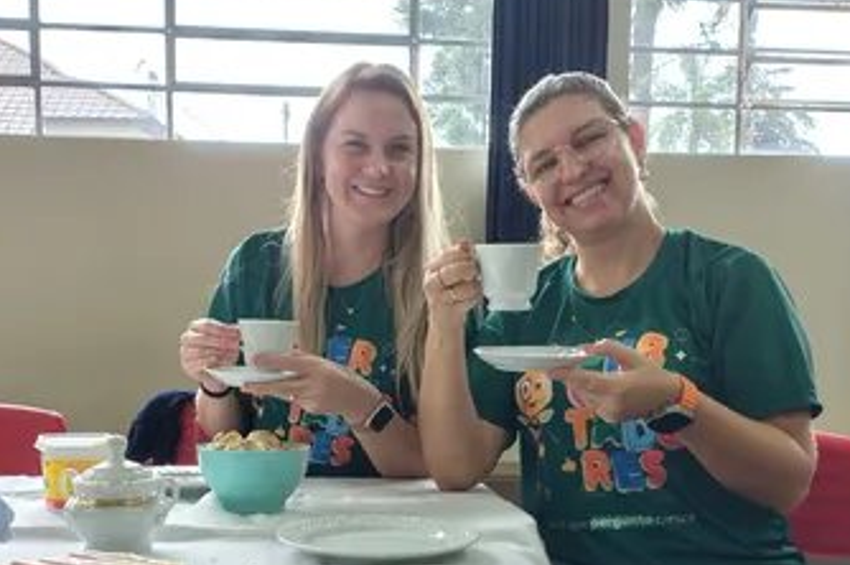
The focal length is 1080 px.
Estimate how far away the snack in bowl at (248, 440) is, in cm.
133.9
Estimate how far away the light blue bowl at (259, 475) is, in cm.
130.0
